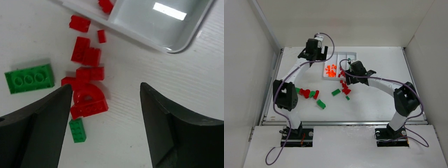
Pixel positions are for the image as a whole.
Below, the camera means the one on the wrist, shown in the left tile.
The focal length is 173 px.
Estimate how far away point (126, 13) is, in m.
0.201
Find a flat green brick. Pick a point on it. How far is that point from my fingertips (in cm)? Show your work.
Where the fingertips would meet: at (105, 87), depth ~ 14.9 cm
Flat green brick: at (29, 78), depth ~ 23.2 cm
Ahead = object depth - fingertip depth = 23.2 - 14.9 = 8.3 cm
Right of the fingertips ~ -10.6 cm
Down from the fingertips ~ -0.1 cm
Total distance = sqrt(ahead**2 + right**2 + down**2) = sqrt(8.3**2 + (-10.6)**2 + (-0.1)**2) = 13.5 cm
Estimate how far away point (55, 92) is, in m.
0.118
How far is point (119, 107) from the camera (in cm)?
23.1
